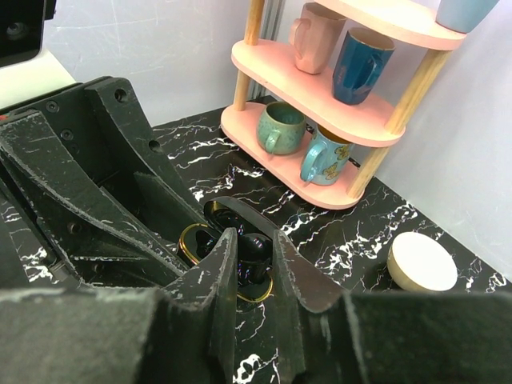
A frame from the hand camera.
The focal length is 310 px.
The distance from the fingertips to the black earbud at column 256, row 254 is 0.9 cm.
